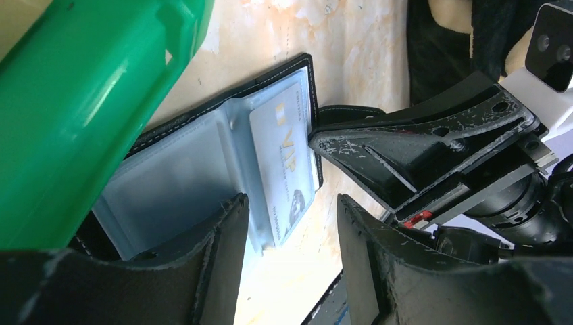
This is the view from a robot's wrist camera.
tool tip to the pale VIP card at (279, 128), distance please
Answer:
4.0 cm
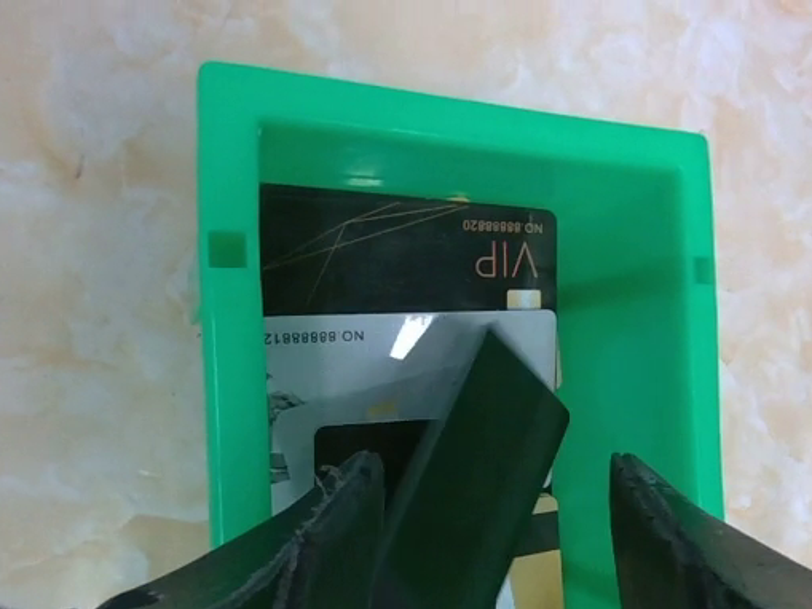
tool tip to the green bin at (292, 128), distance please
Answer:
8.2 cm
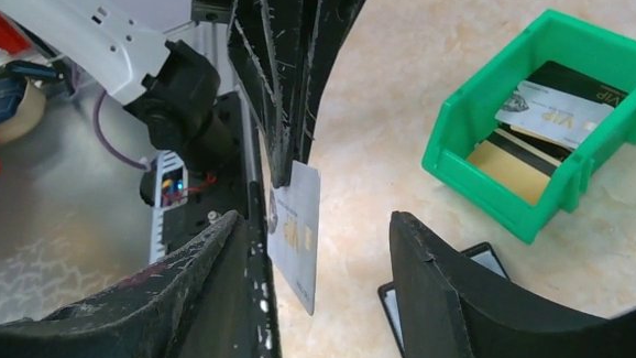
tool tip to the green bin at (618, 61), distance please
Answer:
36.5 cm
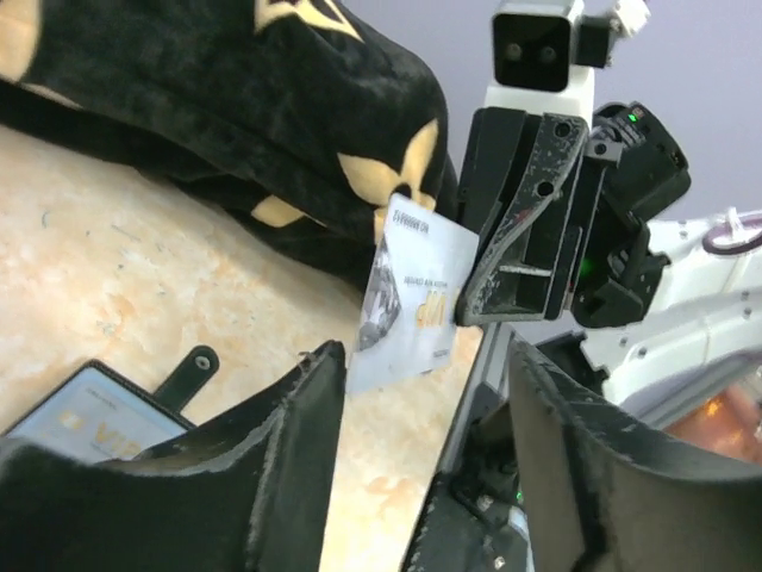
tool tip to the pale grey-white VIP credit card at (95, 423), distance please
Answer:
23.6 cm
